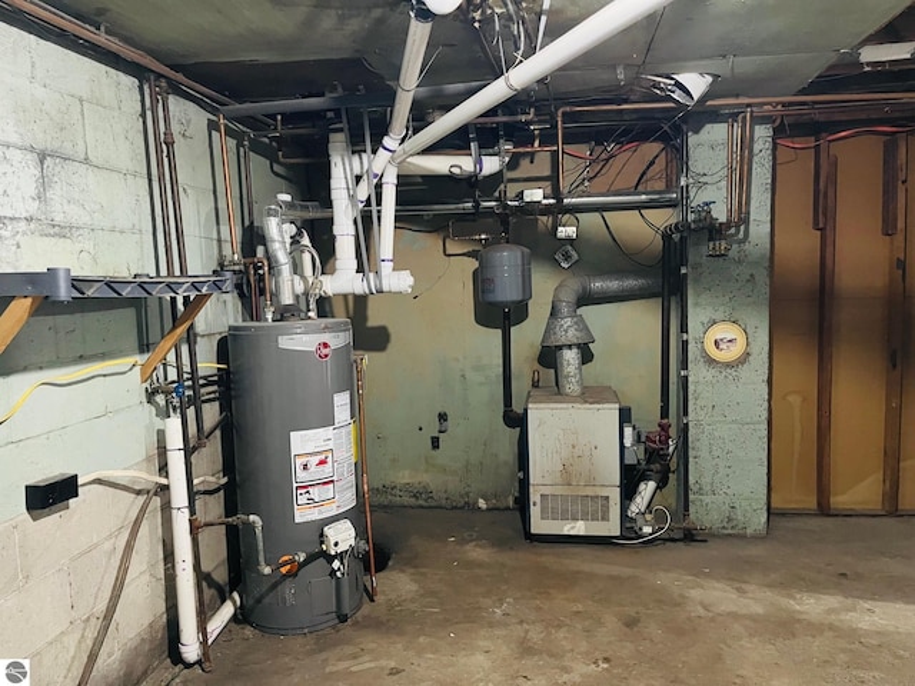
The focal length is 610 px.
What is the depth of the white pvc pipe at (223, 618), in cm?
256.1
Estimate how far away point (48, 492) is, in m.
1.778
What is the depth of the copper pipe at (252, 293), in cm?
280.5
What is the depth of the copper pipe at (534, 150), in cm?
317.2
